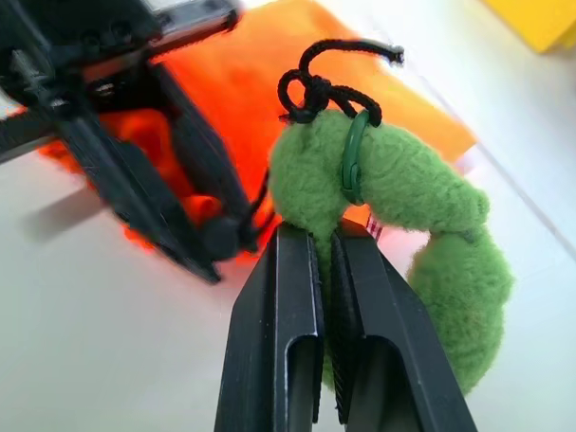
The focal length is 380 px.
Q: Which is farther from the spot the photo was taken from, the point at <344, 284> or the point at <192, 239>?
A: the point at <192, 239>
Q: Which is closer: the point at <302, 251>, the point at <23, 118>?
A: the point at <302, 251>
Q: which is deeper the point at <75, 137> or the point at <189, 109>
A: the point at <189, 109>
Q: Compute the depth of the point at <168, 230> in camera coordinates. (Unit: cm)
A: 11.3 cm
Q: how far apart the point at <168, 230> and the point at <192, 239>
(Unit: cm)
A: 0.8 cm
